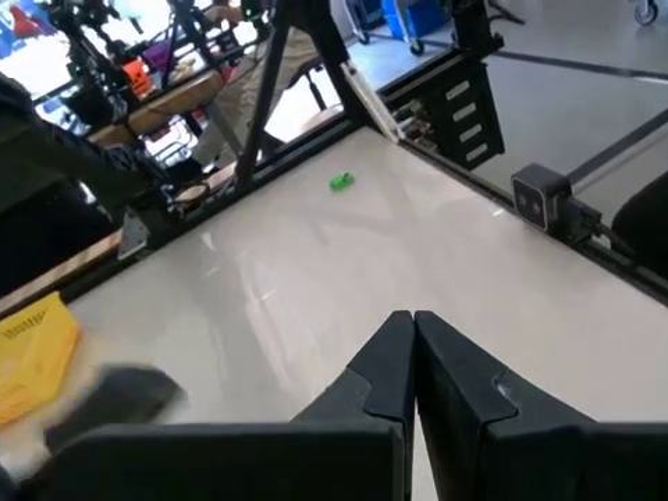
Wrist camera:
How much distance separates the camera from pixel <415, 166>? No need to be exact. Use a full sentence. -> Along the camera's viewing axis, pixel <415, 166> is 60 cm out.
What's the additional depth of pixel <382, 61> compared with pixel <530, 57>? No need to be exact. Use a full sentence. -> Along the optical axis, pixel <382, 61> is offset behind pixel <530, 57> by 64 cm.
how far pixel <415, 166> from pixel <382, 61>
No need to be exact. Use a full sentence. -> The 3D distance between pixel <415, 166> and pixel <382, 61> comes to 269 cm.
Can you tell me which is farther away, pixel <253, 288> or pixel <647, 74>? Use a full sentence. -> Between pixel <647, 74> and pixel <253, 288>, the one that lies farther from the camera is pixel <647, 74>.
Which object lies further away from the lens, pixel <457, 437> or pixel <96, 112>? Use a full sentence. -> Of pixel <457, 437> and pixel <96, 112>, the one farther from the camera is pixel <96, 112>.
